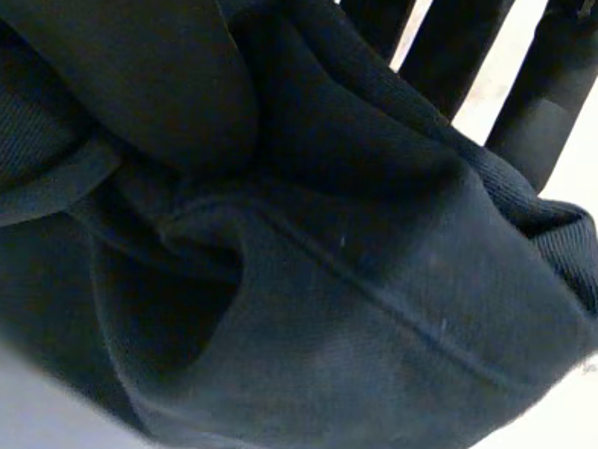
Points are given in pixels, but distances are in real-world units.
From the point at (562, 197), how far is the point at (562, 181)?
The Euclidean distance from the point at (562, 197) to the point at (562, 181) measures 1.5 centimeters.
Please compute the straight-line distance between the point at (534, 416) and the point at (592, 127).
A string stretched from the point at (534, 416) to the point at (592, 127) would measure 29.1 centimeters.
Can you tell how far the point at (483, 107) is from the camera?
The distance between the lens and the point at (483, 107) is 58.8 centimeters.
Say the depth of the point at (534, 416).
As far as I can tell, the point at (534, 416) is 59.5 centimeters from the camera.
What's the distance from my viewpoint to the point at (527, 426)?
Seen from the camera, the point at (527, 426) lies at a depth of 59.7 centimeters.
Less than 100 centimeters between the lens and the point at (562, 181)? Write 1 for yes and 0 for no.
1
